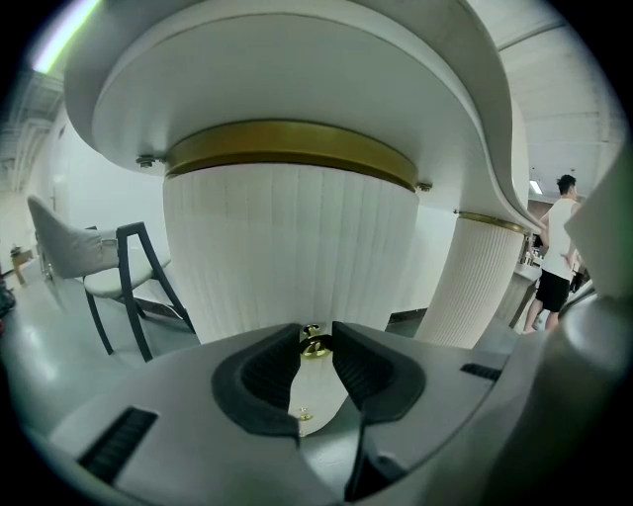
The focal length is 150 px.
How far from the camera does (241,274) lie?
9.1 centimetres

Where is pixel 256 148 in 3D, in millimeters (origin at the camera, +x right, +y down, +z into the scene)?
(-34, -59, 75)

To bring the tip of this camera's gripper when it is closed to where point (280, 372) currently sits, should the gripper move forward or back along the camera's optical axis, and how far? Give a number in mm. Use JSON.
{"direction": "back", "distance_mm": 35}

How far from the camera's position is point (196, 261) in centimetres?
9.3

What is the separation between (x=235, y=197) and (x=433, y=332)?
813 millimetres

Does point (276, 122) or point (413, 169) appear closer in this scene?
point (276, 122)

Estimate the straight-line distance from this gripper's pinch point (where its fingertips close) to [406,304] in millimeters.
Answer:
1007

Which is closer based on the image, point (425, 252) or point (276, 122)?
point (276, 122)

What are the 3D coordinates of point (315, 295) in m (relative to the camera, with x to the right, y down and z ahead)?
(0.001, 0.032, 0.100)

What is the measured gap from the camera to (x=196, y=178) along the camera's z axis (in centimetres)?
7.6

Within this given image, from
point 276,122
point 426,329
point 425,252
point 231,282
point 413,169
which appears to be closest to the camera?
point 276,122

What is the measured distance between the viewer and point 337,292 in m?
0.10

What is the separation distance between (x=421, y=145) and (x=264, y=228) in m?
0.13

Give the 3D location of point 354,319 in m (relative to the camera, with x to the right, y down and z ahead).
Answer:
(0.032, 0.055, 0.110)

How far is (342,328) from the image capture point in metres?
0.09

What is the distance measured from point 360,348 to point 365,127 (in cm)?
13.3

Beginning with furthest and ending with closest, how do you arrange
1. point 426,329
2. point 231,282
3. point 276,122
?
1. point 426,329
2. point 231,282
3. point 276,122

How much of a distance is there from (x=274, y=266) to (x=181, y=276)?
88 millimetres

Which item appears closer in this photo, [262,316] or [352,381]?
[352,381]

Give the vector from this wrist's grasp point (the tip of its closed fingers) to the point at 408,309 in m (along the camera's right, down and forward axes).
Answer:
(0.635, 0.355, 0.769)

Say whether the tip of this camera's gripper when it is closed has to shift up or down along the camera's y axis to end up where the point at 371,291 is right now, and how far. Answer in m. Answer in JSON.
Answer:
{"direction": "up", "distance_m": 0.020}

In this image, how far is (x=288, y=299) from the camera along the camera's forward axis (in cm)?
9.6

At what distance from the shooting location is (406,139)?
8.4 cm

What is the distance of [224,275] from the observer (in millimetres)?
92

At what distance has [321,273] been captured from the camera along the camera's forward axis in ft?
0.32

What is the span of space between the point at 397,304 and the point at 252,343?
1008 mm

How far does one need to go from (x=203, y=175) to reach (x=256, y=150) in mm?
39
